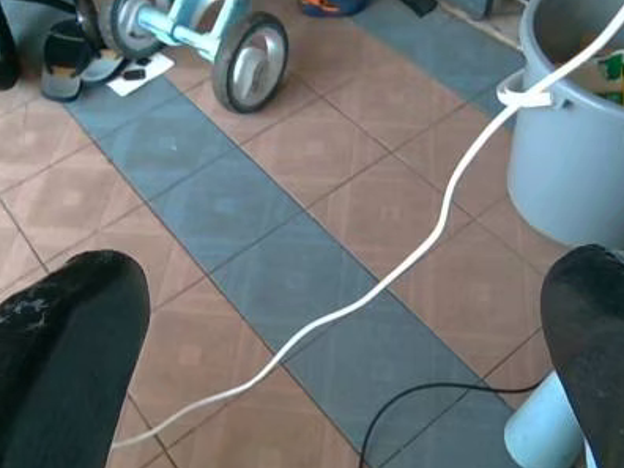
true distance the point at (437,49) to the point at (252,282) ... 23.3 in
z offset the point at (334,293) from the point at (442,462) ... 5.7 in
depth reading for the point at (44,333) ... 2.7 in
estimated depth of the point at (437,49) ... 48.4 in
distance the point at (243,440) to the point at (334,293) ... 9.8 in
